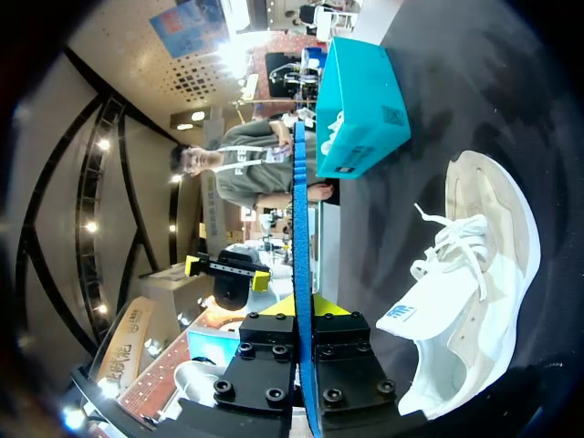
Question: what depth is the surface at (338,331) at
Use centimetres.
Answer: 7.4 centimetres

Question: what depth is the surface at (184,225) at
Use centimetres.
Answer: 610.0 centimetres

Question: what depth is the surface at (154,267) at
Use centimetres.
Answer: 452.8 centimetres

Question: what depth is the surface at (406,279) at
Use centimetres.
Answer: 33.7 centimetres

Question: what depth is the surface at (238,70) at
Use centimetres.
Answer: 415.3 centimetres

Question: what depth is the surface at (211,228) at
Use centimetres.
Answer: 654.5 centimetres

